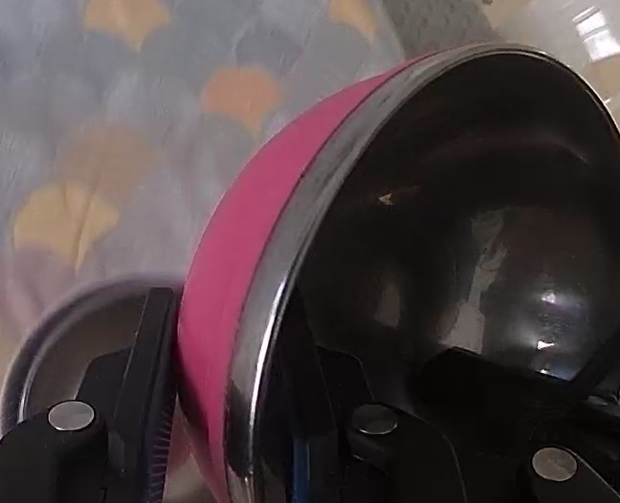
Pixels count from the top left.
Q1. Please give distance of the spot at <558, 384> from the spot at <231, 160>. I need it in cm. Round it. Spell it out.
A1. Twenty-six centimetres.

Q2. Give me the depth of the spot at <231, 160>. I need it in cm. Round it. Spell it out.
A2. Thirty-five centimetres.

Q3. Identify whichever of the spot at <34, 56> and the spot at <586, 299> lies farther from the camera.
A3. The spot at <34, 56>.

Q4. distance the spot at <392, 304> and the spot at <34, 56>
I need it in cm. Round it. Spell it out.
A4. Twenty-six centimetres.

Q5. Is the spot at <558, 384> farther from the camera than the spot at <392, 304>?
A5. No.

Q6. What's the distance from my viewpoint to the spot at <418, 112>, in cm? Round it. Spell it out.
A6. Fourteen centimetres.

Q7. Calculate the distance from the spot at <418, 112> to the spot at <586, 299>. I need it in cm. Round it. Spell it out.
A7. Seven centimetres.

